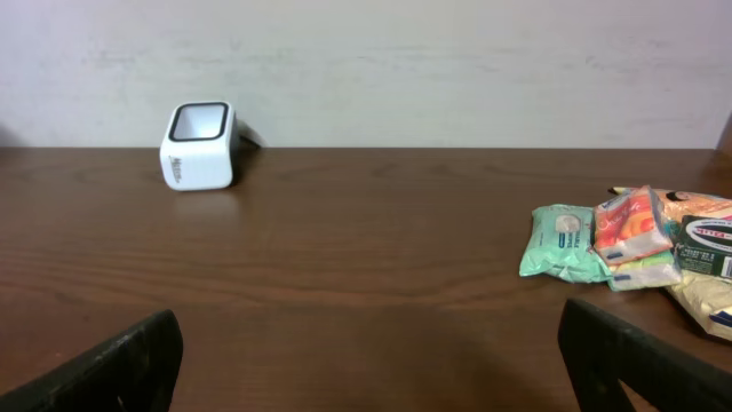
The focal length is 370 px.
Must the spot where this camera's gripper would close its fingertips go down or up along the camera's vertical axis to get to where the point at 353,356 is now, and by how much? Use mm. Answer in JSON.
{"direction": "down", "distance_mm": 82}

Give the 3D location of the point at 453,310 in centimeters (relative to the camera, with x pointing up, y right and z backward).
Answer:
(-9.2, 7.8, -32.0)

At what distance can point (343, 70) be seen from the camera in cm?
55.3

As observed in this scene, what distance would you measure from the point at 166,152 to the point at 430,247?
342 mm

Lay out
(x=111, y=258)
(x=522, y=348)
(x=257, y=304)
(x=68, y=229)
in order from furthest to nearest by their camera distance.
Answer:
(x=68, y=229) > (x=111, y=258) > (x=257, y=304) > (x=522, y=348)

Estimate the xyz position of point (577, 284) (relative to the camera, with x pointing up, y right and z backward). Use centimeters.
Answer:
(-7.5, 20.2, -34.7)

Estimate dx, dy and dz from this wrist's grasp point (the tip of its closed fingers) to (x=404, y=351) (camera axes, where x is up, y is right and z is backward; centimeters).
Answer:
(-7.9, 3.2, -19.1)

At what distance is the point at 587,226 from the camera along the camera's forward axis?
1.258ft

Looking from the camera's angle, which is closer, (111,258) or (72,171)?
(111,258)

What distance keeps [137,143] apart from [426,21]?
1.659 ft

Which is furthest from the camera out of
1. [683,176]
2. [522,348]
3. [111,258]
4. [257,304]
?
[683,176]

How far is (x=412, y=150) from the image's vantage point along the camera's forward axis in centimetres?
61.4

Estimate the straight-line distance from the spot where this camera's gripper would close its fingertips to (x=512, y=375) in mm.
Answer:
222

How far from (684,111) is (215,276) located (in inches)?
28.43

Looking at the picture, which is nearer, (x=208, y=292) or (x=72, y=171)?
(x=208, y=292)

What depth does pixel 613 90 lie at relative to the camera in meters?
0.57

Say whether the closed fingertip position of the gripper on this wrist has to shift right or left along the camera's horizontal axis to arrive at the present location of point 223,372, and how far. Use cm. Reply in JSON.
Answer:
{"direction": "left", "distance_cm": 10.2}

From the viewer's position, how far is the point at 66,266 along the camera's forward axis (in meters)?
0.38

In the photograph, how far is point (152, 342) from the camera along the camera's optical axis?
0.08 metres

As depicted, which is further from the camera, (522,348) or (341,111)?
(341,111)

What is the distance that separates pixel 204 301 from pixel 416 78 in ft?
1.38

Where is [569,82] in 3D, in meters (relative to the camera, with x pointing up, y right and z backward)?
(0.184, 0.314, -0.560)

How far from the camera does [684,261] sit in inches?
12.45

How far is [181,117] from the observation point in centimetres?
50.2

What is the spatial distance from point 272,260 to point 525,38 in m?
0.46

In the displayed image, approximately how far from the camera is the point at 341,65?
549 millimetres

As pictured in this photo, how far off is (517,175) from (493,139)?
10.1 centimetres
